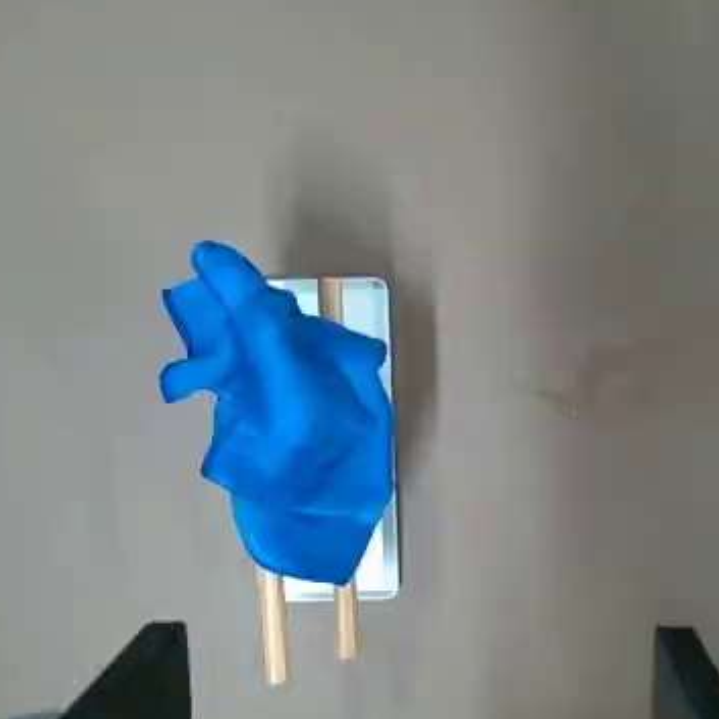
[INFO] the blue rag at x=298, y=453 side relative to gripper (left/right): Left.
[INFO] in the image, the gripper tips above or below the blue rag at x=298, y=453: Below.
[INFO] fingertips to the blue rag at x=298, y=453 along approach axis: 257 mm.
